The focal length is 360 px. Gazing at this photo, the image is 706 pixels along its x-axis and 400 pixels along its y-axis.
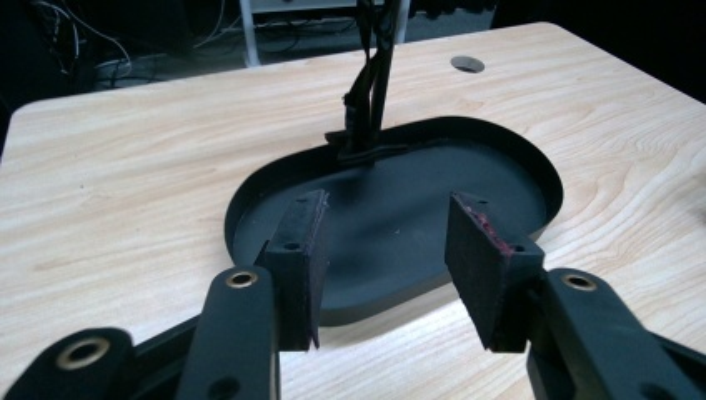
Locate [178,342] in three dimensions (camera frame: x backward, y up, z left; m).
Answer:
(-0.062, -0.025, 0.030)

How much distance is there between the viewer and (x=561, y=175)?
0.37m

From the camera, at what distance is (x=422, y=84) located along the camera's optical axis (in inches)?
18.60

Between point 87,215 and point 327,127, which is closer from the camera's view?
point 87,215

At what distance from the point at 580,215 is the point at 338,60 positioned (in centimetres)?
35.2

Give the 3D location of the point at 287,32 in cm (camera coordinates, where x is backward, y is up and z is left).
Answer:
(-197.4, 91.7, 35.3)

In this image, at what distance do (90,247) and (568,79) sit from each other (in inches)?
23.61

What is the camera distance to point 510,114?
440mm

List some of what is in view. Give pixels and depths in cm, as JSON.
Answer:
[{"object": "black tray", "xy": [508, 150], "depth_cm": 37.4}]

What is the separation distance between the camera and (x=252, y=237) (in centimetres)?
29.3

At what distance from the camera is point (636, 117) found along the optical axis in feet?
1.49

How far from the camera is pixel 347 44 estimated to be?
1940 millimetres

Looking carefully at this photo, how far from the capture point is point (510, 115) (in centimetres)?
43.6

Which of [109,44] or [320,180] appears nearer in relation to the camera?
[320,180]

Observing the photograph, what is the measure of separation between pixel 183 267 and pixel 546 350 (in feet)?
0.87

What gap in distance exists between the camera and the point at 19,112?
1.241ft

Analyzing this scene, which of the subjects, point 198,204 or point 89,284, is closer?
point 89,284

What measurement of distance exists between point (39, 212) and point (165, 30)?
1.38 m
